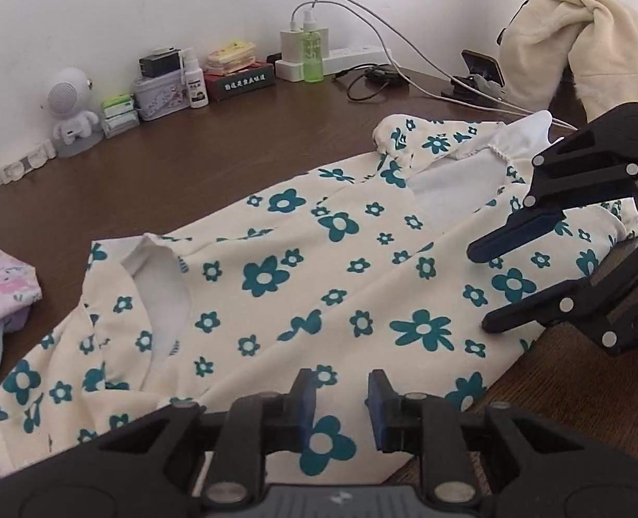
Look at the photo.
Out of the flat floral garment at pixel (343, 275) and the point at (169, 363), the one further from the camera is the flat floral garment at pixel (343, 275).
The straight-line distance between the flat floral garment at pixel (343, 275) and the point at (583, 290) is 0.139 m.
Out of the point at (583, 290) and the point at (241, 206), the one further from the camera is the point at (241, 206).
